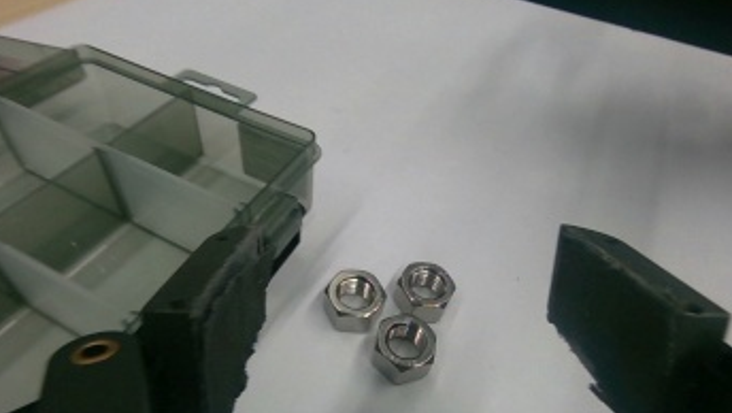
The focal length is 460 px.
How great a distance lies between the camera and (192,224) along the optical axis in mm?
176

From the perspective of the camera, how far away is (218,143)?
21.7 centimetres

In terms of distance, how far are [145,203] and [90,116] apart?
0.291 ft

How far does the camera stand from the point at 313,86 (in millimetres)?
292

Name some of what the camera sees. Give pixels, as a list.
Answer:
- open clear compartment box (279, 162)

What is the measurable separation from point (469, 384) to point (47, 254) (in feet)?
0.525

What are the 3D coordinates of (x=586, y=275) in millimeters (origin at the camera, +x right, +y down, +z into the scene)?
(42, 13, 88)

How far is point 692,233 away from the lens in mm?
237

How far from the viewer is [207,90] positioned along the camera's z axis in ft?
0.714

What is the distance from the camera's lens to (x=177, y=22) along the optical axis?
0.329 meters

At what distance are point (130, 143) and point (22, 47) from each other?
0.126 meters

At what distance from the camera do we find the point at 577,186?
25.2 cm

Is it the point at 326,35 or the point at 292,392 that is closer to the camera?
the point at 292,392

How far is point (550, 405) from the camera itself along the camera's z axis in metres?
0.163

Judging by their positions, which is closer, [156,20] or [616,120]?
[616,120]

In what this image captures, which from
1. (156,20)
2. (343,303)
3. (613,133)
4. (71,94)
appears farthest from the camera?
(156,20)

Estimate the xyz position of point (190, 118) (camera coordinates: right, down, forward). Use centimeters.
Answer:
(-7.8, -3.9, 20.8)

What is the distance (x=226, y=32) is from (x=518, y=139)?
0.210m
